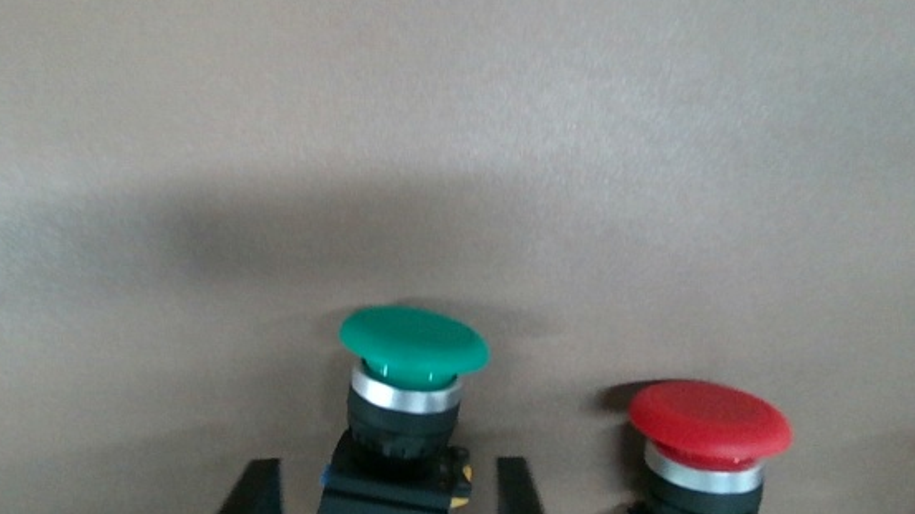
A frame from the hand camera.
> What's the minimum gripper opening that fits around the green-capped button at <411, 342>? Roughly is fine. Answer in a sentence.
To grasp the green-capped button at <411, 342>, the gripper must open about 4 centimetres.
> At what distance from the camera does the green-capped button at <411, 342> appear? Roughly is fine. Answer in a sentence.
The green-capped button at <411, 342> has a depth from the camera of 15 centimetres.
> How far apart are the red-capped button at <709, 427> and the green-capped button at <411, 342> in real space, point to point? Roughly is fine. Answer in a sentence.
The Euclidean distance from the red-capped button at <709, 427> to the green-capped button at <411, 342> measures 7 centimetres.
